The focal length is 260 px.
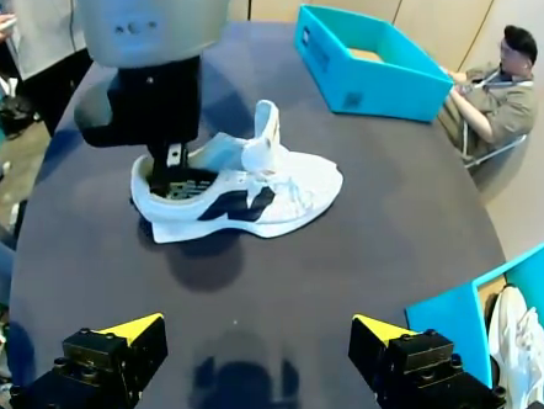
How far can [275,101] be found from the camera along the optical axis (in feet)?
1.715

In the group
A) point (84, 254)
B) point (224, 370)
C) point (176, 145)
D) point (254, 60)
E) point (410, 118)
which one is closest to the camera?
point (176, 145)

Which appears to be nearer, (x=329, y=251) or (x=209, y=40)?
(x=209, y=40)

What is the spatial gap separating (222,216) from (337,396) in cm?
28.2

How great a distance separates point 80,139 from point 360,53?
32.79 inches

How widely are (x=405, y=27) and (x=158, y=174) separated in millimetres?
2671

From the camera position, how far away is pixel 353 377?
0.272 m

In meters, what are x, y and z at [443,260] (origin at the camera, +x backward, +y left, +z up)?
(-0.375, -0.303, -0.091)

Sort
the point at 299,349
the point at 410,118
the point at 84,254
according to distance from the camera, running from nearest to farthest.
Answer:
the point at 299,349, the point at 84,254, the point at 410,118

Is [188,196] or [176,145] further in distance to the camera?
[188,196]

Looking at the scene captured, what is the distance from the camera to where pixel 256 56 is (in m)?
0.631

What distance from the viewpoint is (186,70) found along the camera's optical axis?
150mm

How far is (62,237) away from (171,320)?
9.44 inches

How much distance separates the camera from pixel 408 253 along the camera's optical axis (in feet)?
1.229

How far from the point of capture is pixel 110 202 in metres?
0.363

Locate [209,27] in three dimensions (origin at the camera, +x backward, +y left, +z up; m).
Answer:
(-0.118, 0.033, 0.100)

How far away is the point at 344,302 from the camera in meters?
0.325

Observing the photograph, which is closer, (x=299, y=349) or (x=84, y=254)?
(x=299, y=349)

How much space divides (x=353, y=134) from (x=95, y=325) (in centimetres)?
55.9

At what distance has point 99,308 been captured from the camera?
0.912 ft

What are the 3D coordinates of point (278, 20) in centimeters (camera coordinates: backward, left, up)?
(-168.0, -7.4, 146.3)

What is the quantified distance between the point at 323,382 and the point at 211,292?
18.8cm

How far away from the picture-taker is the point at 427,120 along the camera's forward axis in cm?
56.5
